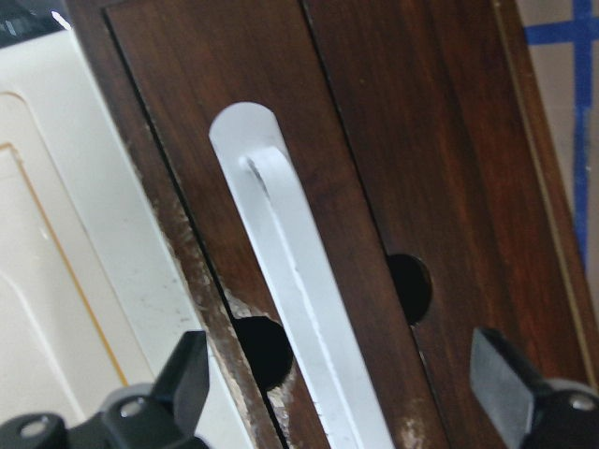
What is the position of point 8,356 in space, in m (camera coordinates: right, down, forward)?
(-0.124, 0.056, 0.181)

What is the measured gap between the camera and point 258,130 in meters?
0.19

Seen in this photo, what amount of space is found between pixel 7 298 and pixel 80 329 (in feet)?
0.10

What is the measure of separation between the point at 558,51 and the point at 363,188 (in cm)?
11.8

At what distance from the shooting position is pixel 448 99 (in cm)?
21.9

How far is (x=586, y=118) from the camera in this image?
0.22 meters

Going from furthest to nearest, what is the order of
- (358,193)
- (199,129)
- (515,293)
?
(515,293) > (358,193) > (199,129)

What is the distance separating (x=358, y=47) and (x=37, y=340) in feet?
0.63

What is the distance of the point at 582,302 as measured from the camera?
0.835 feet

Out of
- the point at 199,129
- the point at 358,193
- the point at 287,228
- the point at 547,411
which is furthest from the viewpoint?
the point at 358,193

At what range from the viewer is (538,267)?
0.24 metres

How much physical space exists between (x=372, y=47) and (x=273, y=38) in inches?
1.87

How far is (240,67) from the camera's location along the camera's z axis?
0.19 meters

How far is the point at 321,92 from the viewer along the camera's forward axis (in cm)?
20.2

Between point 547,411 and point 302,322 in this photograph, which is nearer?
point 547,411

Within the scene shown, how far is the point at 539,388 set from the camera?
4.02 inches

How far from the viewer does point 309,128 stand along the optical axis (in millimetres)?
202

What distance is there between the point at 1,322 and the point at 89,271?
0.128 feet

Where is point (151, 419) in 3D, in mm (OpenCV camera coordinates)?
(-33, 41, 92)

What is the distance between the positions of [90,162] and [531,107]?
0.22 m

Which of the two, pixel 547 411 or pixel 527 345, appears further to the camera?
pixel 527 345

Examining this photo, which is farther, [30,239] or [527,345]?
[527,345]

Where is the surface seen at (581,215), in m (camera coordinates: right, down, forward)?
(0.152, -0.004, 0.241)
